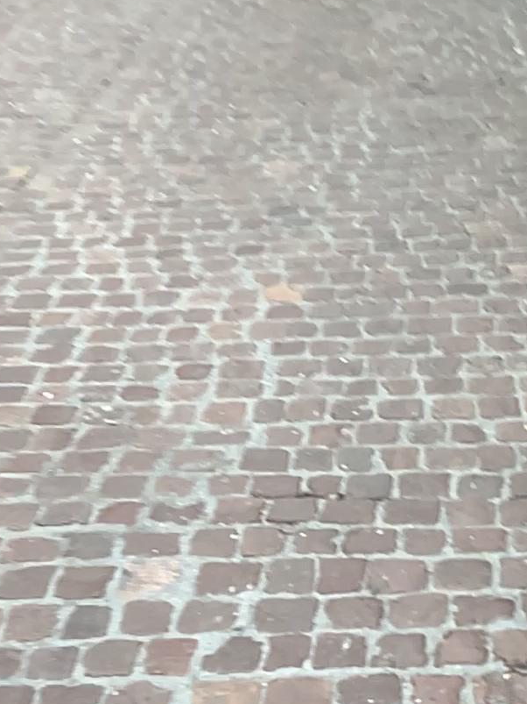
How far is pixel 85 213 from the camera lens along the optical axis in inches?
169

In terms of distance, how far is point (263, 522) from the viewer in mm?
2659

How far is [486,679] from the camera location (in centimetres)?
218

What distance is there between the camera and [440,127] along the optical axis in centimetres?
484

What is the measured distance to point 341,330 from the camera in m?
3.39

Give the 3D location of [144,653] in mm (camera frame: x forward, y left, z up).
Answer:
(2322, 192, -492)

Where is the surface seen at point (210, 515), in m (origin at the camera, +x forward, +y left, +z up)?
(2.69, 0.10, -0.31)

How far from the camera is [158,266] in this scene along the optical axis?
12.7 feet

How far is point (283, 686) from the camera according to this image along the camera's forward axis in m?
2.22

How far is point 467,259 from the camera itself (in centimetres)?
374

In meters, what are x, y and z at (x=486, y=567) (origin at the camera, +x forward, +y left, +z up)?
(2.46, -0.39, -0.38)

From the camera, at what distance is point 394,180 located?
4375 millimetres
